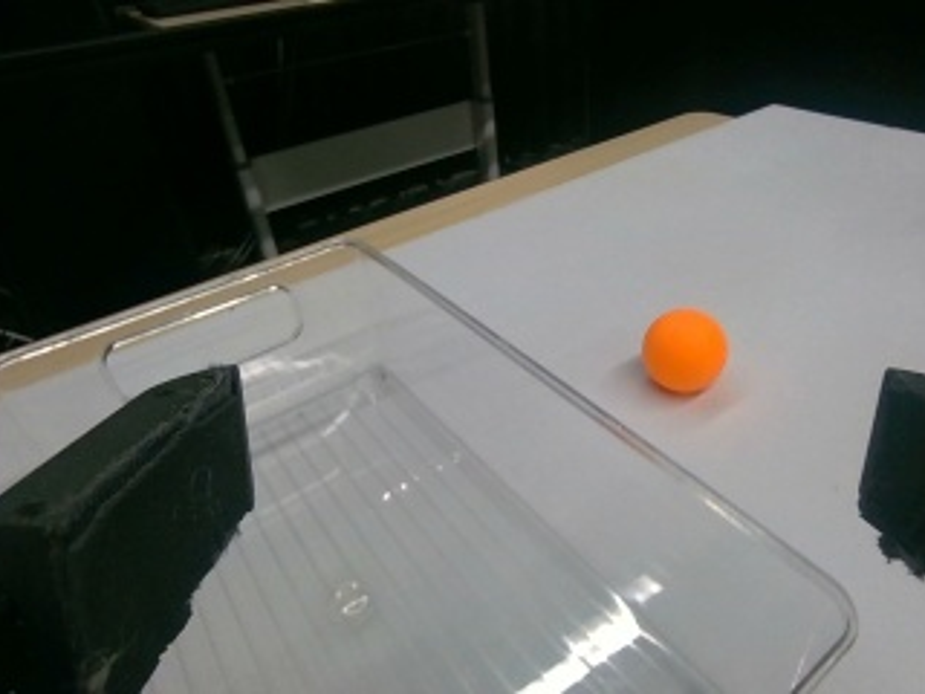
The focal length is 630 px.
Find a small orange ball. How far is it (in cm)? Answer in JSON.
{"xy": [686, 351], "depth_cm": 29.4}
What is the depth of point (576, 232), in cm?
47.8
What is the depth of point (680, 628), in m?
0.217
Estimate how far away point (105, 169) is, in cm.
132.8
